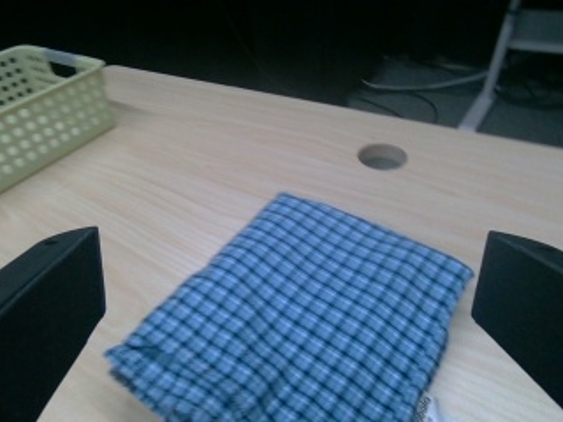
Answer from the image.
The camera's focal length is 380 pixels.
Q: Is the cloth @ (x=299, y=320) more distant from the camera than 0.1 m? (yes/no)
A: yes
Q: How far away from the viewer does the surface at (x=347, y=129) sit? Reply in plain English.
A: Relative to the camera, the surface at (x=347, y=129) sits at a depth of 0.455 m.
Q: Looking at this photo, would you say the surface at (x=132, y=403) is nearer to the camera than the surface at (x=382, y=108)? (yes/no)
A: yes
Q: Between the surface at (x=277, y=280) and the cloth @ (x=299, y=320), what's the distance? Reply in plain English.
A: The Euclidean distance from the surface at (x=277, y=280) to the cloth @ (x=299, y=320) measures 0.030 m.
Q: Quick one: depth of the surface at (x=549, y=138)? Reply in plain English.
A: The depth of the surface at (x=549, y=138) is 1.601 m.
